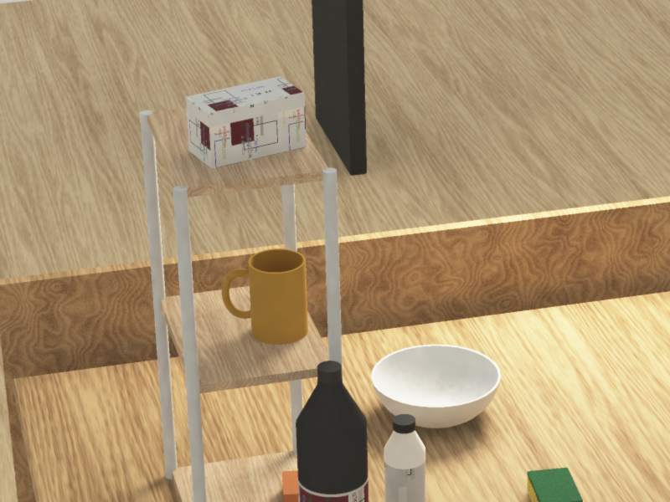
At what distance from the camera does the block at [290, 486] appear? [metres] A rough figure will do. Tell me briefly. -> About 2.9 metres.
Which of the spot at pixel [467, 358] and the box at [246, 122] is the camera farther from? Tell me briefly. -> The spot at pixel [467, 358] is further.
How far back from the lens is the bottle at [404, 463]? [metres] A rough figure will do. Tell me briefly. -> Estimated at 2.8 metres.
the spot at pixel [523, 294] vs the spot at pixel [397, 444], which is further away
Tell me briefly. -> The spot at pixel [523, 294] is farther.
